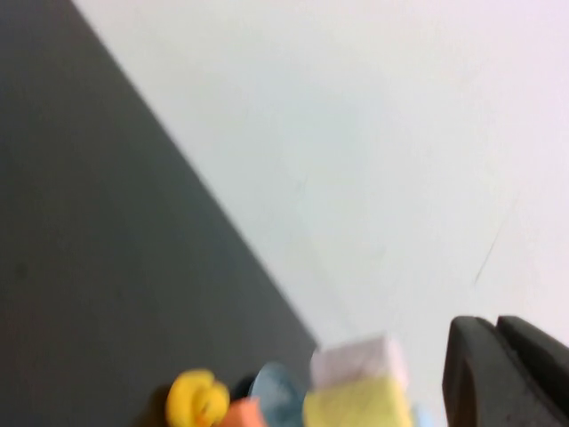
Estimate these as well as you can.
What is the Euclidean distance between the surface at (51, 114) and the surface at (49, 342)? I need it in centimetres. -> 20.7
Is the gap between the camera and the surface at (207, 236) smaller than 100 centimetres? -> Yes
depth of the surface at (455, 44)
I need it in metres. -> 0.623
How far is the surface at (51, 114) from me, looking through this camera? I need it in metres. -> 0.457
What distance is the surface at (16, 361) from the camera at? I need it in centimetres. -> 31.4
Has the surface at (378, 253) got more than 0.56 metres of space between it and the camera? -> Yes
